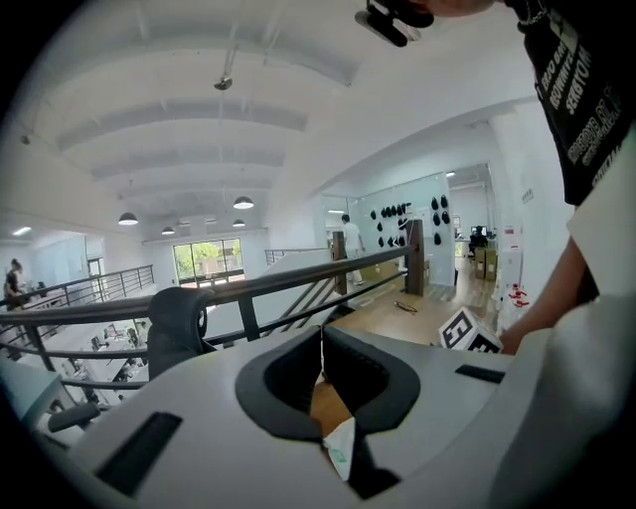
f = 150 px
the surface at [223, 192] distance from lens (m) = 4.70
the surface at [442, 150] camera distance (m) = 1.64
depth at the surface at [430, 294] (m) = 2.35
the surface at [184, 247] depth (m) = 4.76
